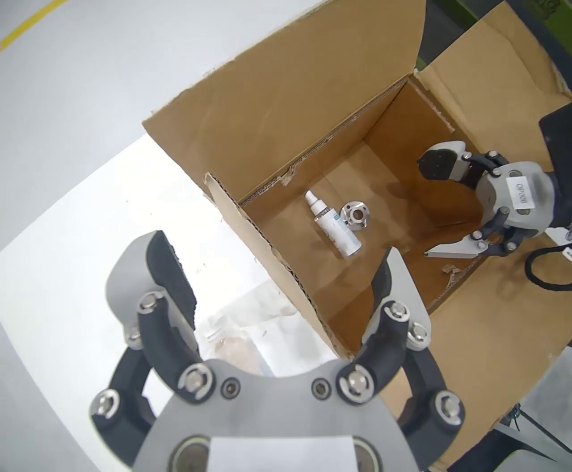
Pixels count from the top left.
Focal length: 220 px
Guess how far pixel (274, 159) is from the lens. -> That's 9.2 inches.
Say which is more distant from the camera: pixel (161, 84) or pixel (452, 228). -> Pixel (161, 84) is deeper.
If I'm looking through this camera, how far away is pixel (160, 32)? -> Depth: 19.4 inches.
